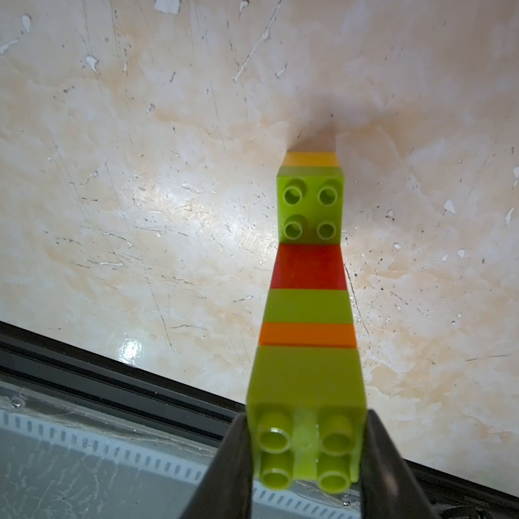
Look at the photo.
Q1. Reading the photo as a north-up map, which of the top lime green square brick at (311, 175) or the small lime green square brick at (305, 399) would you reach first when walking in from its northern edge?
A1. the top lime green square brick

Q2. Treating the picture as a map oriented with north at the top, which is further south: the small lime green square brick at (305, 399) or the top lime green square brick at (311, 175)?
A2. the small lime green square brick

